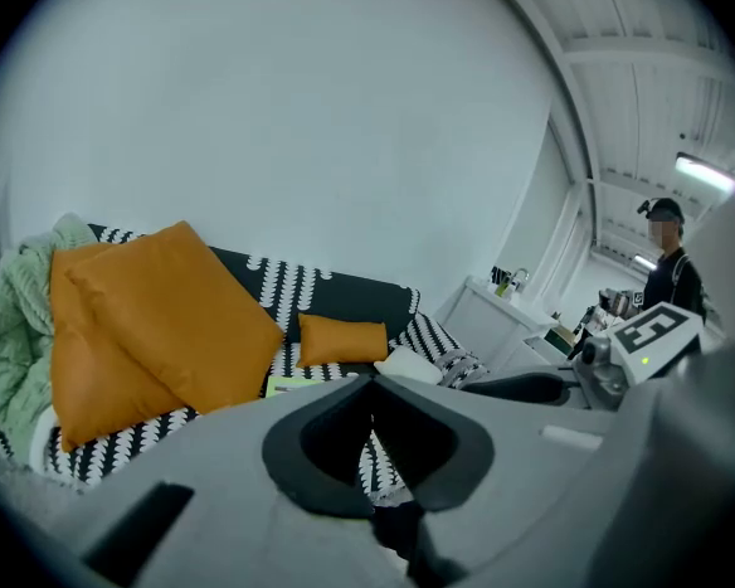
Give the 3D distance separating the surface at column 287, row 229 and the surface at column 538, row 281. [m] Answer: They're about 2.732 meters apart.
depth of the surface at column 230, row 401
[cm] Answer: 34.6 centimeters, roughly.
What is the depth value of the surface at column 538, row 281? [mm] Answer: Somewhere near 1892 millimeters.
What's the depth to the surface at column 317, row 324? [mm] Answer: Around 676 millimeters.
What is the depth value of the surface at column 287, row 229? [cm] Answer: The surface at column 287, row 229 sits about 62.5 centimeters away.
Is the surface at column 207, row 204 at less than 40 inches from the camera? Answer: Yes
